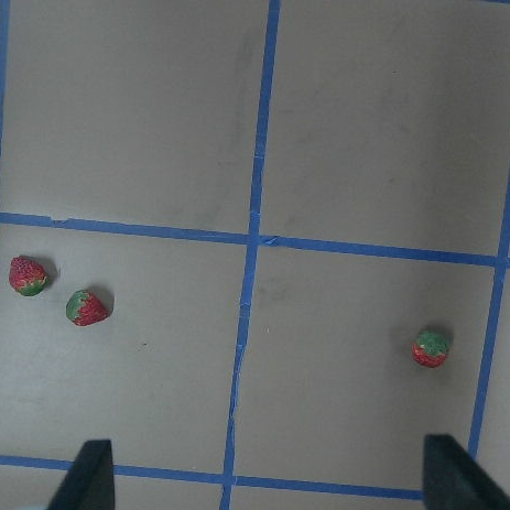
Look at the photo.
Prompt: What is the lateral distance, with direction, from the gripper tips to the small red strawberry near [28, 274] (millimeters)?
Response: 193 millimeters left.

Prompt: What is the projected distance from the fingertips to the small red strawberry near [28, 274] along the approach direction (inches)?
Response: ~11.8 inches.

